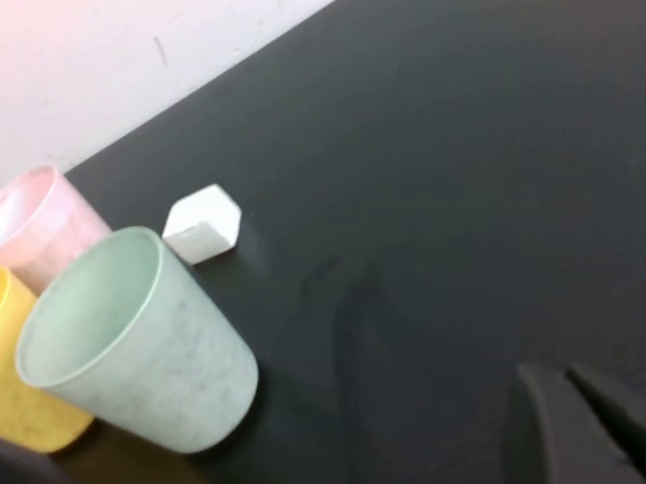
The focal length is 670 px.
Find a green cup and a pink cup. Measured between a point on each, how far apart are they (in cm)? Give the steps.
Green cup: pixel (126, 339), depth ≈ 24.9 cm
Pink cup: pixel (37, 223), depth ≈ 37.8 cm
Offset in the image plane ≈ 9.0 cm
Depth offset = 37.8 - 24.9 = 12.9 cm
Total distance = √(offset in the image plane² + depth offset²) = √(9.0² + 12.9²) = 15.7 cm
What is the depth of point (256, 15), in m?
0.558
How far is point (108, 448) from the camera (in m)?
0.338
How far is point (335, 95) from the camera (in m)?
0.428
